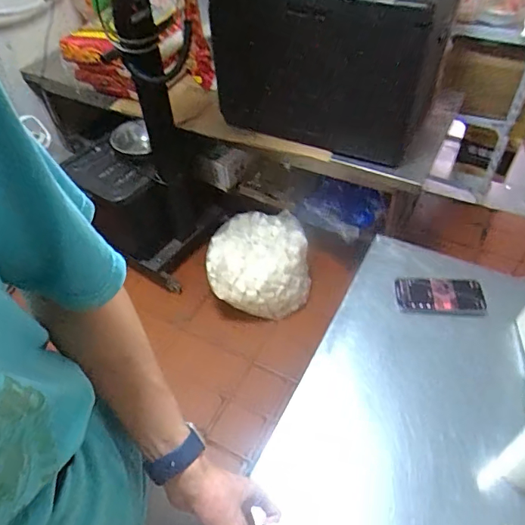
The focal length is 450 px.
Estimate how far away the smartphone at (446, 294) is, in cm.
76.6
